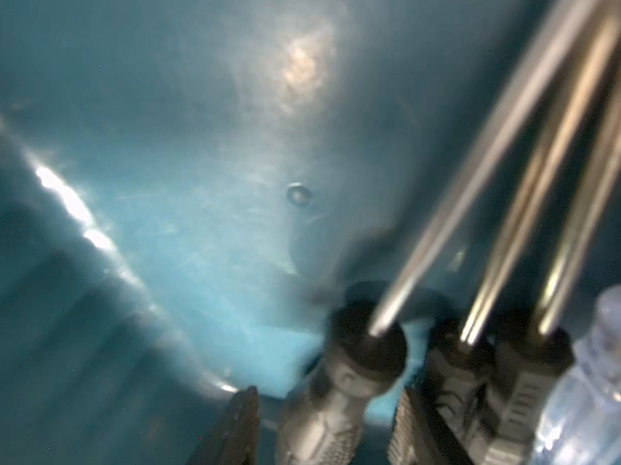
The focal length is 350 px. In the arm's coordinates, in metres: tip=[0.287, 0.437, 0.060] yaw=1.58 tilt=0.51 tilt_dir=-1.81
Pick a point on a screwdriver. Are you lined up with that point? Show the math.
Screwdriver: pixel (332, 410)
Going straight down, the gripper lands at: (334, 407)
Offset right in the picture ≈ 0.000 m
Offset up in the picture ≈ -0.002 m
Picture right, in the arm's axes = (cos(yaw), sin(yaw)) = (cos(1.58), sin(1.58)) = (-0.009, 1.000)
Picture up, in the arm's axes = (-sin(yaw), cos(yaw)) = (-1.000, -0.009)
Move = offset right × picture right + offset up × picture up = 0.000 × (-0.009, 1.000) + (-0.002) × (-1.000, -0.009) = (0.002, 0.000) m
New position = tip + move = (0.287, 0.437) + (0.002, 0.000) = (0.289, 0.437) m
Distance to move = √(0.002² + 0.000²) = 0.002 m
Lined up (within 0.02 m)? 0.002 < 0.02, so yes
